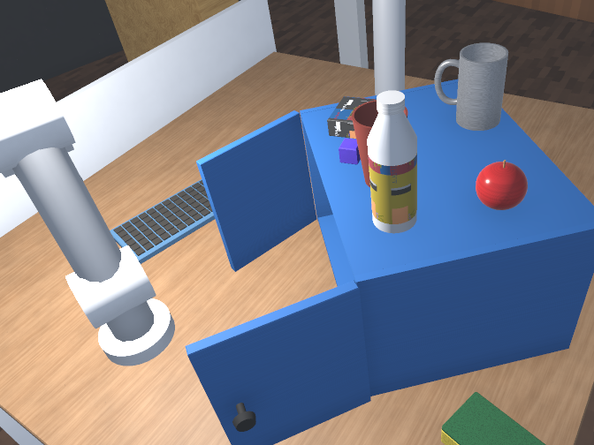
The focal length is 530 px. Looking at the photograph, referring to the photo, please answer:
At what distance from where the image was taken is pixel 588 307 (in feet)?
2.658

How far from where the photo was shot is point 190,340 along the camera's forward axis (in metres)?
0.884

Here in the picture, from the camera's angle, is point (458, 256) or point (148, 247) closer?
point (458, 256)

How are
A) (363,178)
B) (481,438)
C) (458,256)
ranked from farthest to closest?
(363,178)
(481,438)
(458,256)

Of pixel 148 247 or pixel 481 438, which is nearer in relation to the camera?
pixel 481 438

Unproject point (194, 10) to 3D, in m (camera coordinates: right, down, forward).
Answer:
(-0.401, -0.830, 2.089)

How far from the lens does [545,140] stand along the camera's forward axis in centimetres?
115.1

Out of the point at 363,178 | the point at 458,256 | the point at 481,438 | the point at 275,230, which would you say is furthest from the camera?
the point at 275,230

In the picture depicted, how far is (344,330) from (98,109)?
0.917 m

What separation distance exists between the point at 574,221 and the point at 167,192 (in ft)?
2.838

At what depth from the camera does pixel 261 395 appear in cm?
64.5

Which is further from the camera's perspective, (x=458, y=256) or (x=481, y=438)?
(x=481, y=438)

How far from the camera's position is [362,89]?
4.735 ft

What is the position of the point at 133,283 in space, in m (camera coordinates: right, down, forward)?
(-0.240, 0.090, 0.791)

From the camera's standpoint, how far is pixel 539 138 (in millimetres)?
1161

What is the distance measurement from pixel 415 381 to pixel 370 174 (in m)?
0.329

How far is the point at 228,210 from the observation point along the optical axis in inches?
35.58

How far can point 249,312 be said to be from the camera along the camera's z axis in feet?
2.986

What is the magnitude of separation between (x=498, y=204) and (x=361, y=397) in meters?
0.326

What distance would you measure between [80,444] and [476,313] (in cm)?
58.5

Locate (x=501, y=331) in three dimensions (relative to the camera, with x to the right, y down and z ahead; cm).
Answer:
(27.9, 14.9, 70.6)

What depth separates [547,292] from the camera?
26.25 inches

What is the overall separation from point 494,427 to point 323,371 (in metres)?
0.228
